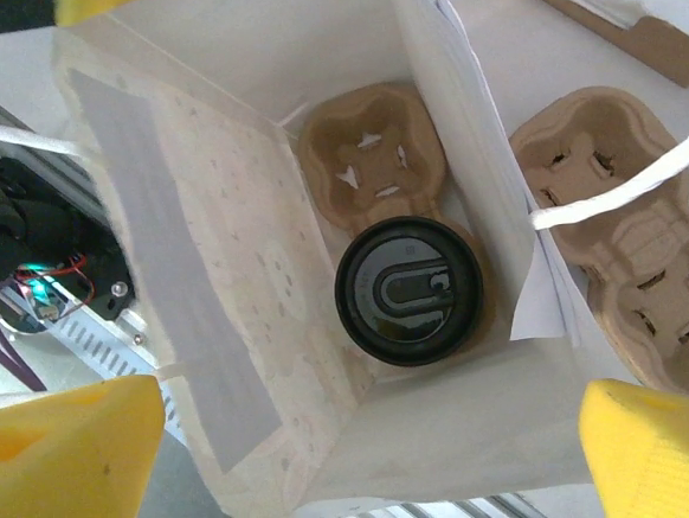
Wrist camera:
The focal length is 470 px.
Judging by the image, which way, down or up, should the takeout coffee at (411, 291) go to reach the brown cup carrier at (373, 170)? Up.
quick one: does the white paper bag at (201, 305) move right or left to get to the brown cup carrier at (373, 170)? Right.
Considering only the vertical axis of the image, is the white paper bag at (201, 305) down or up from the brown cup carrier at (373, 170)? Down.
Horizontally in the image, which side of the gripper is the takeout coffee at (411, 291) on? Right.
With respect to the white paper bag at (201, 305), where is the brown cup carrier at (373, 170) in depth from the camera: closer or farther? Farther.
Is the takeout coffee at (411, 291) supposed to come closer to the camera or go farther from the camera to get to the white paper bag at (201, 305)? Closer.
